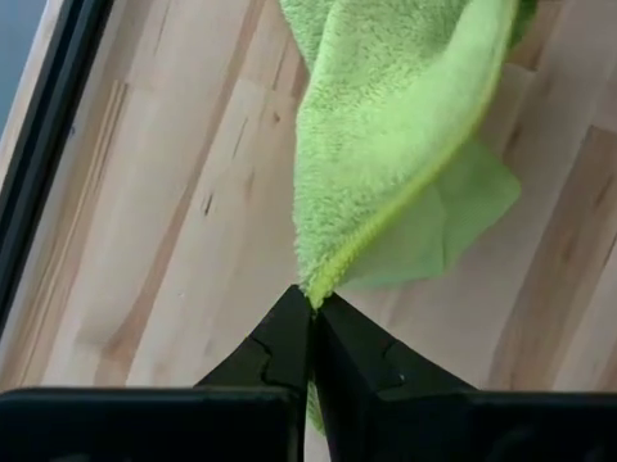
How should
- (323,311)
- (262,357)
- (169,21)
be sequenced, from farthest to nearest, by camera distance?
1. (169,21)
2. (323,311)
3. (262,357)

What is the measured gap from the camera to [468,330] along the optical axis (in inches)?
10.91

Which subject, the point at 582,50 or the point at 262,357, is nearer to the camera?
the point at 262,357

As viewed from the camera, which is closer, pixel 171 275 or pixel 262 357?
pixel 262 357

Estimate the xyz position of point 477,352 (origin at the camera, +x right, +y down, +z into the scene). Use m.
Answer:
(0.110, 0.079, 0.278)

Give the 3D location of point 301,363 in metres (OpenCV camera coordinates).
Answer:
(-0.001, 0.021, 0.066)

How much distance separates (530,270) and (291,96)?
19.0cm

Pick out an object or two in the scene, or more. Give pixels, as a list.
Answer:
- lime green towel (391, 167)

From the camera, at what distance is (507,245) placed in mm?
275

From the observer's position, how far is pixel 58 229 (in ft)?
0.881

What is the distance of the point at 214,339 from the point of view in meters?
0.274

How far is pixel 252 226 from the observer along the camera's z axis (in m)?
0.271

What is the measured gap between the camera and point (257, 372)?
6.2 centimetres

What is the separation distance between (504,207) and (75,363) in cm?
30.2

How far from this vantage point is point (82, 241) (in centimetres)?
26.9

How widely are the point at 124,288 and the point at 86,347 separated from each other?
0.049m

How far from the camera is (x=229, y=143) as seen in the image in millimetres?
268

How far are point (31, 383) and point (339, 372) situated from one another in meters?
0.290
